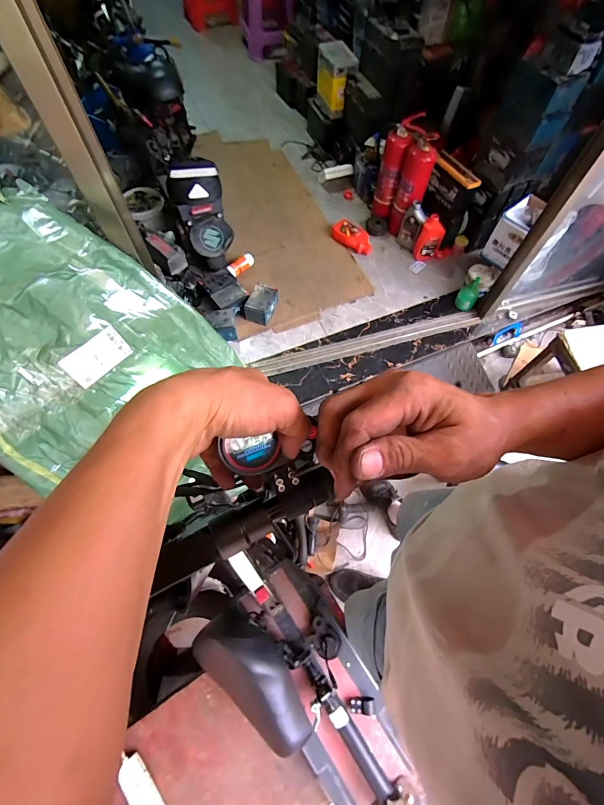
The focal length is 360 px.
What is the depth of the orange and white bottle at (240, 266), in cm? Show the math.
Edge pixels: (229, 272), (253, 256)
Actual size ≈ 13.7 cm
Size in the image = √((253 - 229)² + (272 - 256)²) = 29 px
Depth = focal length · actual size / size in the image = 360 · 13.7 / 29 = 170.1 cm
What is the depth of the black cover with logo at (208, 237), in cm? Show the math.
Edge pixels: (192, 247), (231, 228)
Actual size ≈ 18.6 cm
Size in the image = √((231 - 192)² + (247 - 228)²) = 43 px
Depth = focal length · actual size / size in the image = 360 · 18.6 / 43 = 155.7 cm
